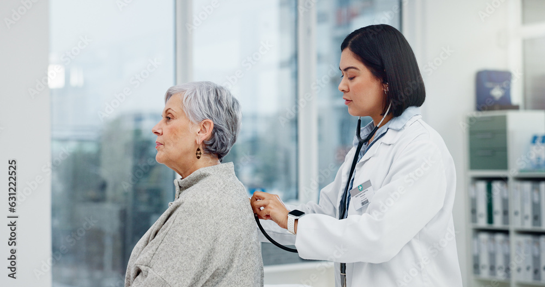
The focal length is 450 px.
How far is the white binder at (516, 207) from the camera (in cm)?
314.5
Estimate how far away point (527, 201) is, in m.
3.105
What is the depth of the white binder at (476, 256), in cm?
330.9
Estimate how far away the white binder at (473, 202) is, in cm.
331.1
